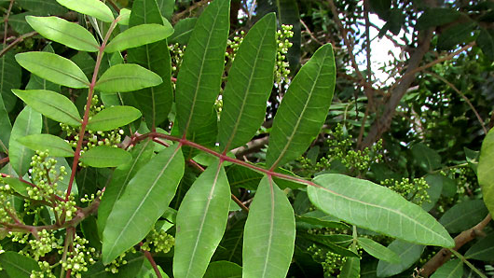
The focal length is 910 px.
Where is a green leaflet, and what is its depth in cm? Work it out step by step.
Location: (376, 209)
Edge pixels: (308, 187), (452, 241)
Span in pixels = √((452 - 308)² + (241 - 187)²) = 154 px
Actual span ≈ 5.7 cm
Distance = focal length · actual span / span in pixels = 910 · 5.7 / 154 = 33.7 cm
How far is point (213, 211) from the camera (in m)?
0.343
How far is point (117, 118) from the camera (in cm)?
34.3
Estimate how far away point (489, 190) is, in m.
0.393
